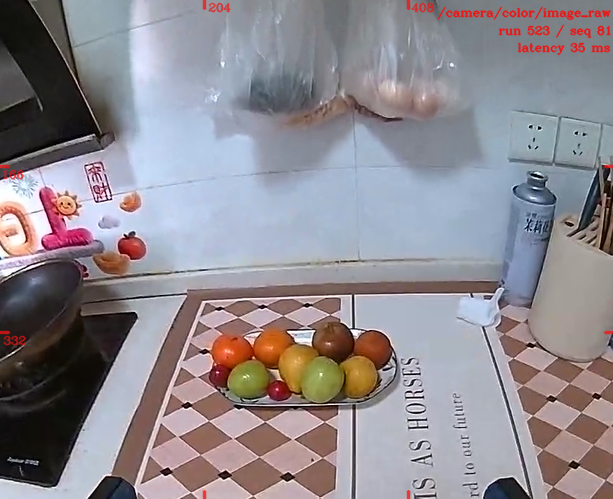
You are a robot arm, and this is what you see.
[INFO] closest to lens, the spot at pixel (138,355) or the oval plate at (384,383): the oval plate at (384,383)
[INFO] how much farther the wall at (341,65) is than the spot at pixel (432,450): 11.0 cm
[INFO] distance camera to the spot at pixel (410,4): 55.6 cm
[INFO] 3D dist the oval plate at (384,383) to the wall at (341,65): 47.0 cm
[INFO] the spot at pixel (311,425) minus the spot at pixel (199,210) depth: -24.3 cm
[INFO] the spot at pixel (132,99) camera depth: 71.2 cm
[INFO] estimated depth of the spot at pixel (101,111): 72.1 cm
